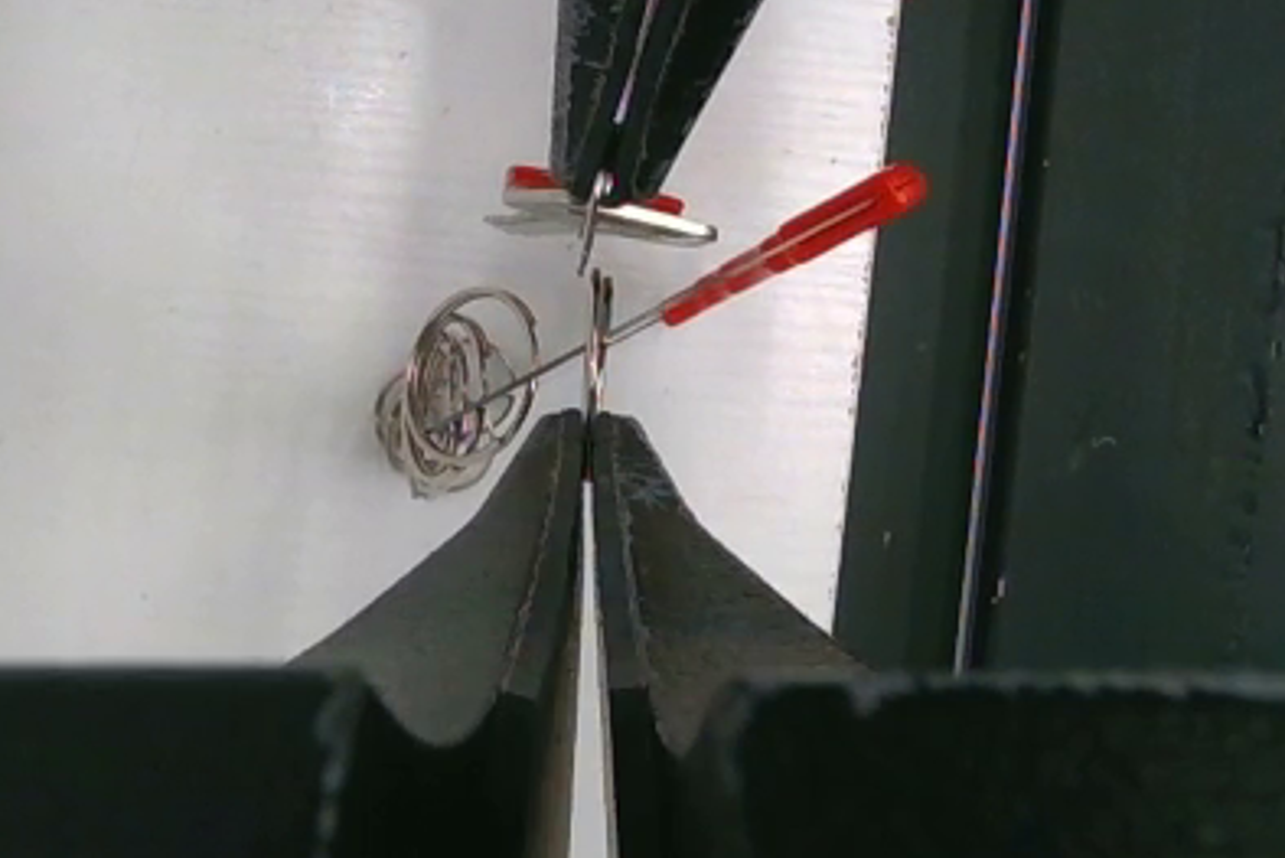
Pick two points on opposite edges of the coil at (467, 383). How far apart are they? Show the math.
True size ≈ 4.8 cm
Edges: (404, 478), (522, 301)
Size in pixels = √((522 - 404)² + (478 - 301)²) = 213 px
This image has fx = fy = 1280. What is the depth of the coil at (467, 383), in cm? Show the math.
Distance from the camera = focal length × true size / size in pixels = 1280 × 4.8 / 213 = 28.8 cm
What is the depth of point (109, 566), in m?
0.29
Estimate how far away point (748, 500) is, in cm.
30.1
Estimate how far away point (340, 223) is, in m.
0.29
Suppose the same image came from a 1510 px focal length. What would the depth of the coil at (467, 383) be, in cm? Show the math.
Distance from the camera = focal length × true size / size in pixels = 1510 × 4.8 / 213 = 34.0 cm
